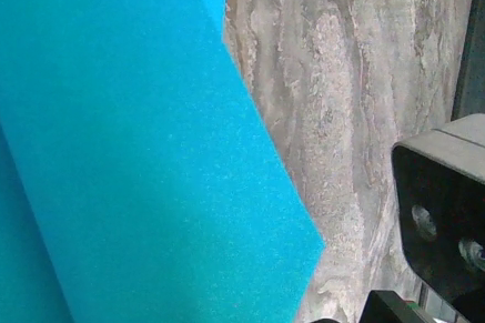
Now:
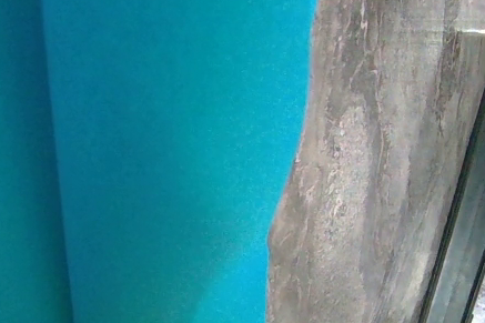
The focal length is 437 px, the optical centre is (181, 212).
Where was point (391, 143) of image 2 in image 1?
[370, 64]
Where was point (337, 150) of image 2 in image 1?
[317, 52]
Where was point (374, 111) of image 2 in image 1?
[349, 25]
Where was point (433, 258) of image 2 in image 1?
hidden
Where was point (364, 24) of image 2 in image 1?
out of view
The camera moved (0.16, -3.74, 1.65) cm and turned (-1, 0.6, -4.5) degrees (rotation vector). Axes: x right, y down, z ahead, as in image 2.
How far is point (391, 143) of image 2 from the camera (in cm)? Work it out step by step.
Match in image 1: (370, 64)
Lens distortion: small
With the camera's turn undone = (370, 64) rotated by (1, -0.6, 4.5) degrees = (377, 71)
Disparity in y = 71 - 143 = -72 px
Pixels from centre = 71 - 212 = -141 px
Depth = (focal length * move down - pixels from centre * move ahead) / disparity = (437 * (-3.74) - (-141) * 1.65) / (-72) = (-1634.38 - (-232.65)) / (-72) = -1401.73 / (-72) = 19.5 cm
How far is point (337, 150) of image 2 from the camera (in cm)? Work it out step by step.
Match in image 1: (317, 52)
Lens distortion: small
With the camera's turn undone = (317, 52) rotated by (1, -0.6, 4.5) degrees = (325, 55)
Disparity in y = 55 - 150 = -95 px
Pixels from centre = 55 - 212 = -157 px
Depth = (focal length * move down - pixels from centre * move ahead) / disparity = (437 * (-3.74) - (-157) * 1.65) / (-95) = (-1634.38 - (-259.05)) / (-95) = -1375.33 / (-95) = 14.5 cm
